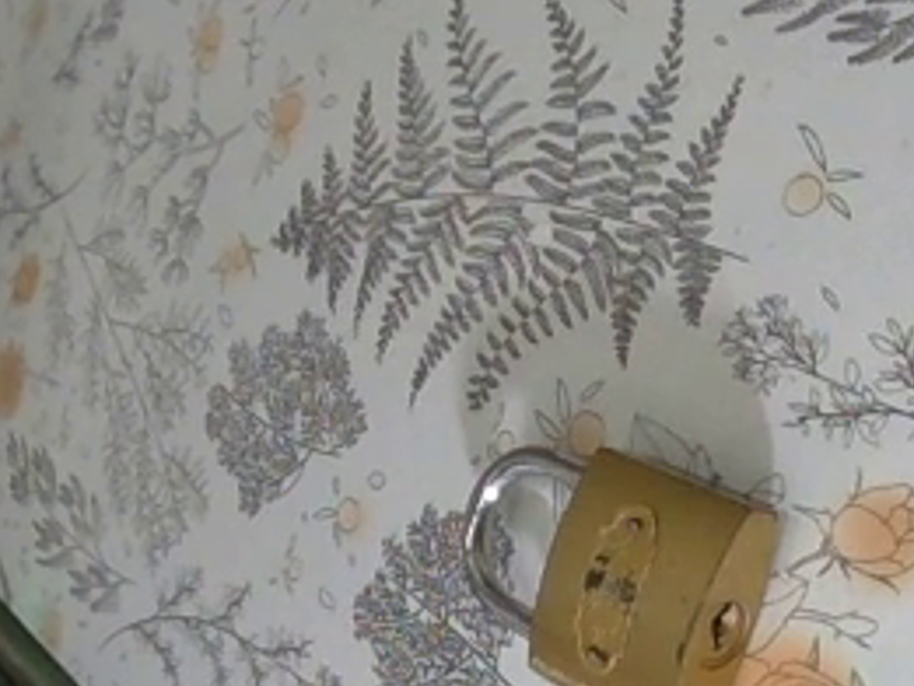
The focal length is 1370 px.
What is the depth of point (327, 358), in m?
0.363
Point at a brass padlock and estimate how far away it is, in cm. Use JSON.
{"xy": [660, 561], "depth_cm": 25.0}
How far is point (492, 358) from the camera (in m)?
0.315
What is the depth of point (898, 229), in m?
0.239
